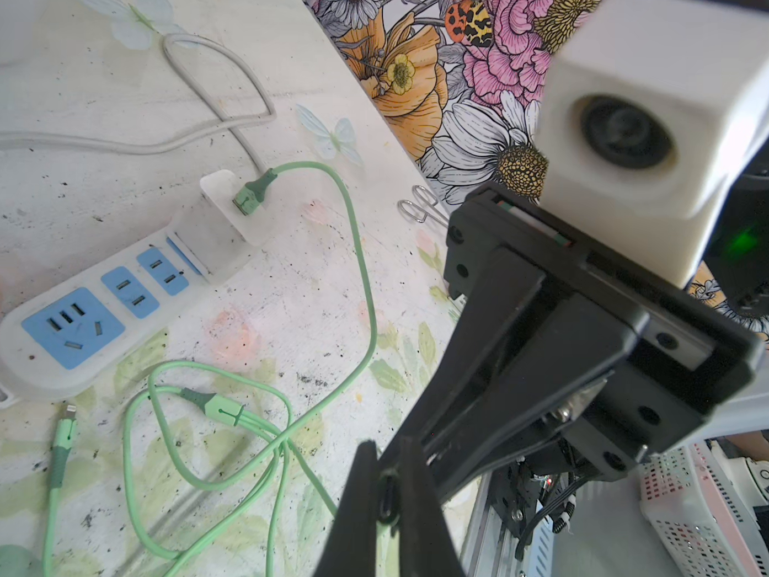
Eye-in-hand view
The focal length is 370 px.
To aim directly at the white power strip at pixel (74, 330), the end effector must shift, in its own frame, down.
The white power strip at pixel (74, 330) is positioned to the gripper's left.
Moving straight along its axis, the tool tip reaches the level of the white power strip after 11 cm.
